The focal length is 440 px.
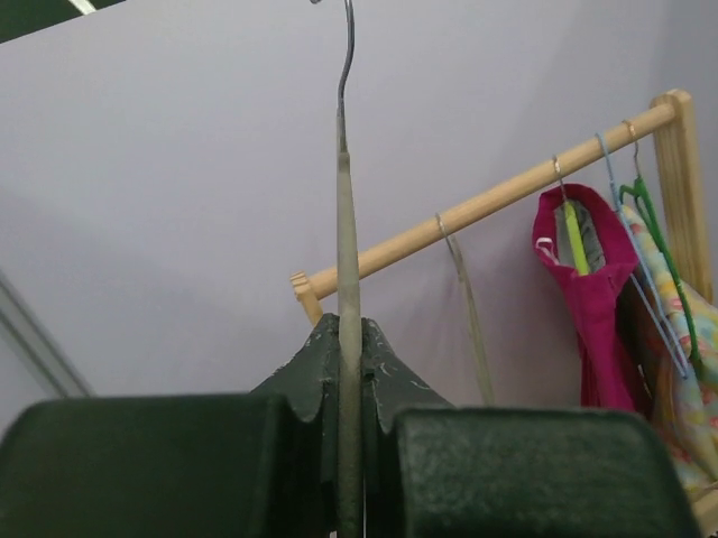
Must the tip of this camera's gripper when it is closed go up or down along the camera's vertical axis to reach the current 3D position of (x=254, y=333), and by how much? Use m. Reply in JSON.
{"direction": "down", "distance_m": 0.071}

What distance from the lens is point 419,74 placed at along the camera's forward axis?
0.629 metres

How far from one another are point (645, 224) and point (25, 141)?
0.799 meters

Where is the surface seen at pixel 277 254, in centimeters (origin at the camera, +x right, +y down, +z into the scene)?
(-12.1, -2.6, 63.8)

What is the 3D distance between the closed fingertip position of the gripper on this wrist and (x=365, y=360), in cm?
4.6

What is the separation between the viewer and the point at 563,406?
849 mm

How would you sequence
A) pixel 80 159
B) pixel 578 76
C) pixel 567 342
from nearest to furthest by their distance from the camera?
pixel 80 159
pixel 578 76
pixel 567 342

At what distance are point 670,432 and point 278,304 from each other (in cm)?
53.9

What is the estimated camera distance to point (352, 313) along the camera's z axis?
0.421ft

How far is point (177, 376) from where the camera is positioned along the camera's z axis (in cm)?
64.0

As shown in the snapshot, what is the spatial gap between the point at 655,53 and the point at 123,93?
819 mm

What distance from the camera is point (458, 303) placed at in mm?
733

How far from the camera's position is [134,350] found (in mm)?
616

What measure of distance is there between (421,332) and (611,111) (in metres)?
0.490

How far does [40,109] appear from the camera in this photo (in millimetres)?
521

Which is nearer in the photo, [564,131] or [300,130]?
[300,130]

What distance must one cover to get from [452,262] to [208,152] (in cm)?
40.2

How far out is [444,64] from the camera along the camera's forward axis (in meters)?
0.635

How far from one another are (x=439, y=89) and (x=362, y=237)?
24.5 centimetres

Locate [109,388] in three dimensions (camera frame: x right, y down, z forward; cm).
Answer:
(-35.9, 16.5, 62.0)

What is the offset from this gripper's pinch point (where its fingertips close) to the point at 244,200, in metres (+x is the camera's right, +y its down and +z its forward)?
(-0.160, -0.121, 0.459)

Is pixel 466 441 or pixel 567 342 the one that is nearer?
pixel 466 441

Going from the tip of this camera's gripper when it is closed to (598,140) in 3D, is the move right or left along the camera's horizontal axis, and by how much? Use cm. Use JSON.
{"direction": "right", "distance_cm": 29.3}

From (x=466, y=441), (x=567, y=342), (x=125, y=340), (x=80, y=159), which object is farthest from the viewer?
(x=567, y=342)

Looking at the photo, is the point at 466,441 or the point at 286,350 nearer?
the point at 466,441

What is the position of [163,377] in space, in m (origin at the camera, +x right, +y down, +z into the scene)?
(-0.289, 0.152, 0.636)

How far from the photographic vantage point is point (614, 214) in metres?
0.597
